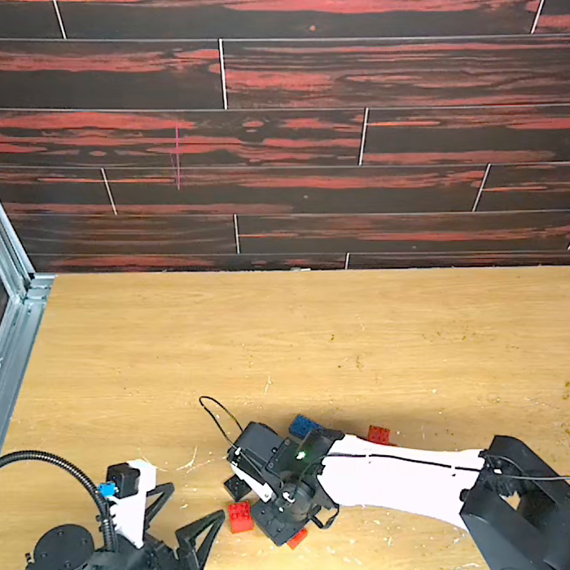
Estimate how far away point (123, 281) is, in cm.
124.4
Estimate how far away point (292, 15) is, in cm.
83.6
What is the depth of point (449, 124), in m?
0.975
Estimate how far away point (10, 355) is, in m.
1.141
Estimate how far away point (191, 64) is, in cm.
89.5
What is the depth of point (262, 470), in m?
0.721
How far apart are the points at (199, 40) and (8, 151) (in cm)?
39.2
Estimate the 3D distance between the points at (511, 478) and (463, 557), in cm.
37.8
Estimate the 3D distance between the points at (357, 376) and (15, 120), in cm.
72.2
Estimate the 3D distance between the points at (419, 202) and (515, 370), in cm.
35.4
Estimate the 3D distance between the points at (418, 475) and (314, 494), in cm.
14.0
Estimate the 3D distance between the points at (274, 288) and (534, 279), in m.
0.535
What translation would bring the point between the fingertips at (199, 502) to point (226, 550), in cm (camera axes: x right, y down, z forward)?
2.4, 10.3, 11.8
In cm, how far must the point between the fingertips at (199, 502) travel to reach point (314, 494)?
18.0
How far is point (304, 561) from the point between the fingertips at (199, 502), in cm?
21.1
